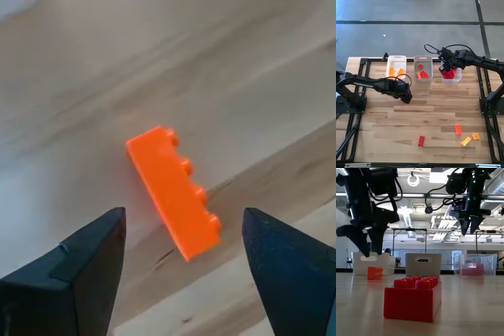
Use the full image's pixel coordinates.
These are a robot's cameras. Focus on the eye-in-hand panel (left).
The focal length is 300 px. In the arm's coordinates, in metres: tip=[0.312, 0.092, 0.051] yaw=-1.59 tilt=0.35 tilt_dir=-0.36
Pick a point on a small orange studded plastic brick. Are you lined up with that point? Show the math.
Small orange studded plastic brick: at (174, 191)
Where the gripper would land: (173, 209)
Error right in the picture ≈ 0.000 m
Error up in the picture ≈ 0.009 m
Picture right, in the arm's axes = (cos(yaw), sin(yaw)) = (cos(-1.59), sin(-1.59)) = (-0.019, -1.000)
Picture up, in the arm's axes = (-sin(yaw), cos(yaw)) = (1.000, -0.019)
Move = error right · picture right + error up · picture up = 0.000 · (-0.019, -1.000) + 0.009 · (1.000, -0.019) = (0.009, 0.000) m
Goal = tip + move = (0.312, 0.092) + (0.009, 0.000) = (0.321, 0.092) m
Length of the move = √(0.009² + 0.000²) = 0.009 m
Lined up (within 0.02 m)? 0.009 < 0.02, so yes
